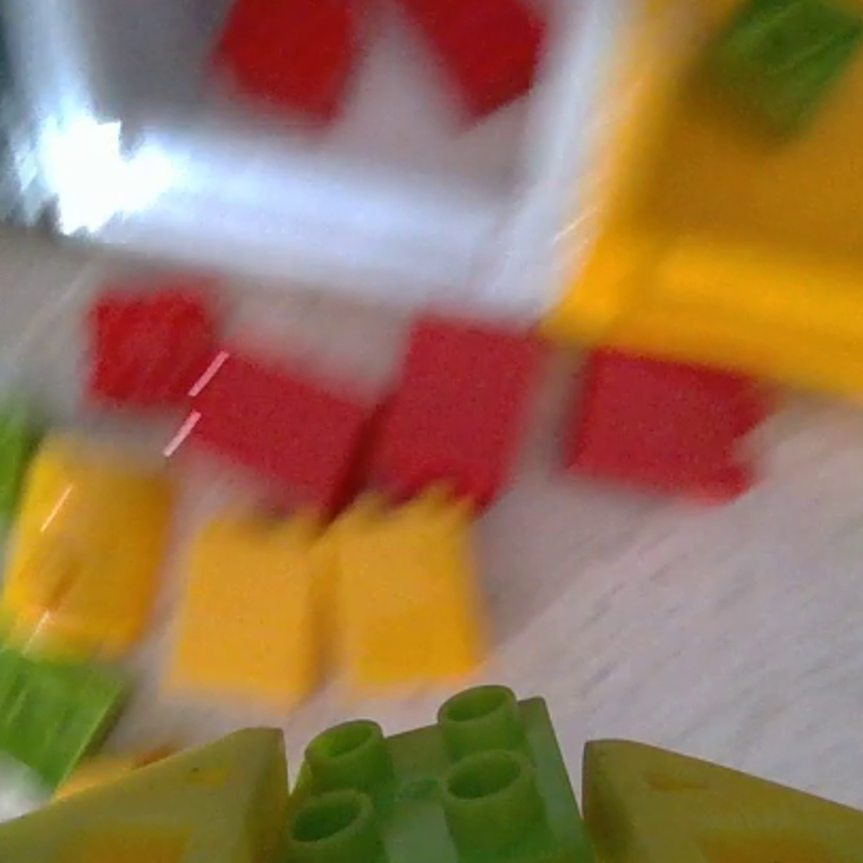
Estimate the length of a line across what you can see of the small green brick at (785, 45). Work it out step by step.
Physical size ~ 3.1 cm
Opposite edges: (738, 11), (839, 84)
Apparent size = sqrt((839 - 738)**2 + (84 - 11)**2) = 125 px
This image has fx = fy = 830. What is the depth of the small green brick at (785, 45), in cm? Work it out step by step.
Depth = focal length * physical size / apparent size = 830 * 3.1 / 125 = 20.6 cm
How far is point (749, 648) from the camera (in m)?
0.212
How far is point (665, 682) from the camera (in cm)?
21.2
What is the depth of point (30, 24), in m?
0.171
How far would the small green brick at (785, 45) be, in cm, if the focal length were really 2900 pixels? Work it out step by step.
Depth = focal length * physical size / apparent size = 2900 * 3.1 / 125 = 71.9 cm
